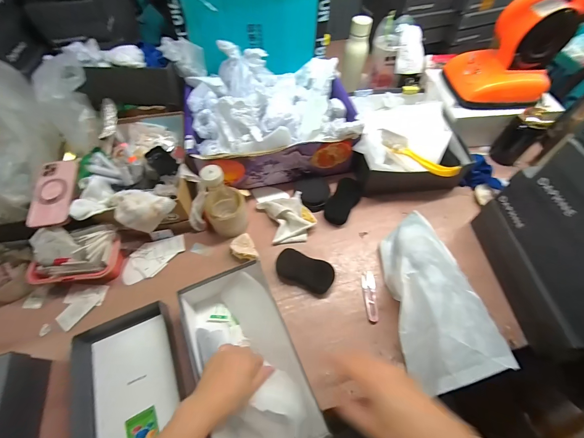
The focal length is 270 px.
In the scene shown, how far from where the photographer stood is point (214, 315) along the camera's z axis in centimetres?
54.3

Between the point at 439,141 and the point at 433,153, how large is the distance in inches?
1.48

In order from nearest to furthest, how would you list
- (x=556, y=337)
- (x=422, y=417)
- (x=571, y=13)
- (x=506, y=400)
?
(x=422, y=417), (x=556, y=337), (x=571, y=13), (x=506, y=400)

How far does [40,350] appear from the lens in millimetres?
509

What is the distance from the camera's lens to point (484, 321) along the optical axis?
42.2 centimetres

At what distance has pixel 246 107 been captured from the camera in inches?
22.96

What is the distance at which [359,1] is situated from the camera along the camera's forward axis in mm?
1027

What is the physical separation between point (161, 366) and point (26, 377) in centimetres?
20.3

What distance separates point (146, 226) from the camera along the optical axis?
1.857 ft

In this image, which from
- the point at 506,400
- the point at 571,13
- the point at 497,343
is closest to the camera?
the point at 497,343

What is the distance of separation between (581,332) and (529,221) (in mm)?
187

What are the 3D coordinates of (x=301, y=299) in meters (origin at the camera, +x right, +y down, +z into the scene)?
(0.020, 0.167, 0.563)

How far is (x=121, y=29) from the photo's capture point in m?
0.811

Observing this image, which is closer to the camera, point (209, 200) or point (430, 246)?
point (430, 246)

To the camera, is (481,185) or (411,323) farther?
(481,185)

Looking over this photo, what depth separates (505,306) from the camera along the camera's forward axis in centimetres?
55.1

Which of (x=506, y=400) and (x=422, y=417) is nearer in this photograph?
(x=422, y=417)

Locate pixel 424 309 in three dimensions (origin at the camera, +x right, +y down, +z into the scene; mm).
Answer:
(218, 150, 446)

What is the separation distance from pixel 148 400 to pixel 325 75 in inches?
31.80

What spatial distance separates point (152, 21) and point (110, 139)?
5.734ft

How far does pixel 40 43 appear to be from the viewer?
73.8 cm

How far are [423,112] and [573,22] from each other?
0.321m

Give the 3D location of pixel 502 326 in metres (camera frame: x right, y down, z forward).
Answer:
(0.409, 0.208, 0.528)
